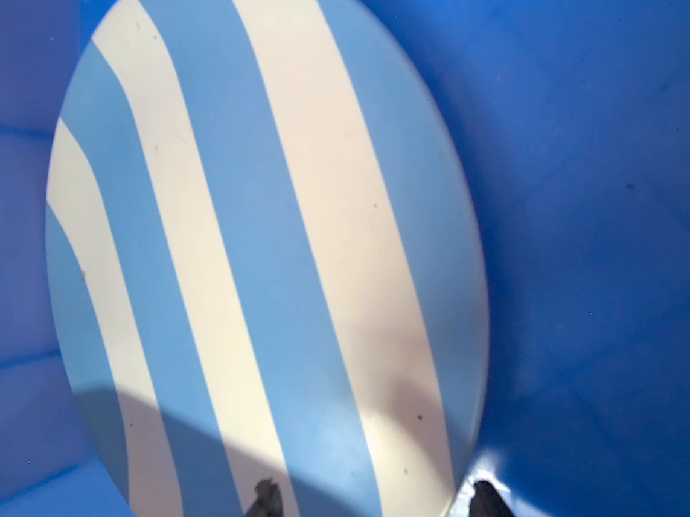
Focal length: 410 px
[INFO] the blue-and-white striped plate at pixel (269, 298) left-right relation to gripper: left
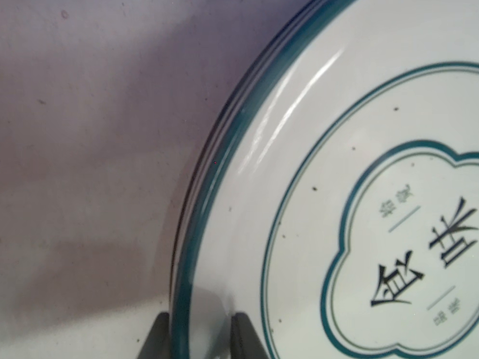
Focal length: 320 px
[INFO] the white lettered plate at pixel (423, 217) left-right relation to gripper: right
